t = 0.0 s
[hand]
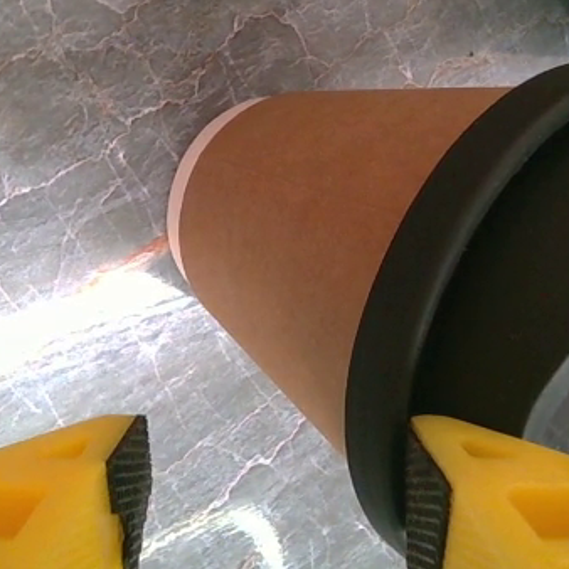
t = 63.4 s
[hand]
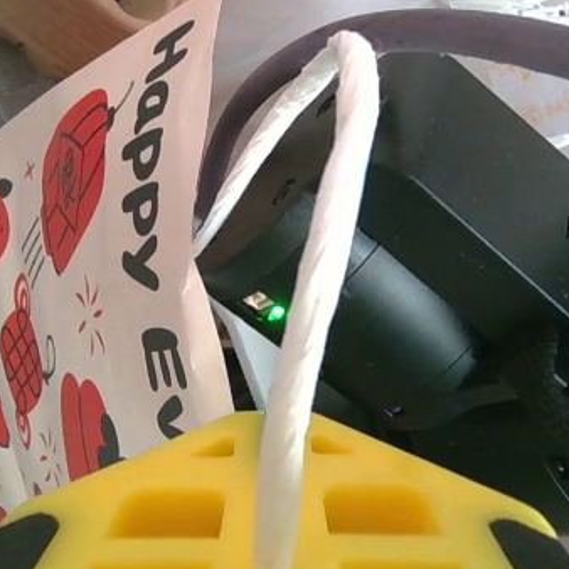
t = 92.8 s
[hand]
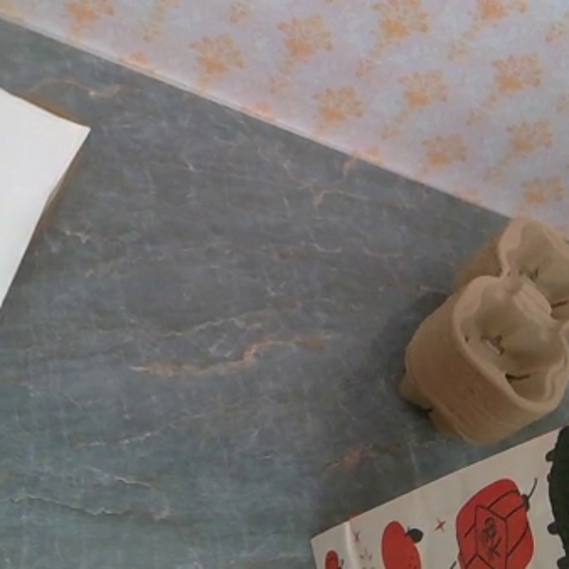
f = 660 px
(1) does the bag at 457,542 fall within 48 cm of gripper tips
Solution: yes
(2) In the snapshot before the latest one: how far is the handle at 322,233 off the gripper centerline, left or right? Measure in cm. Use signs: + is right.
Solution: 0.6
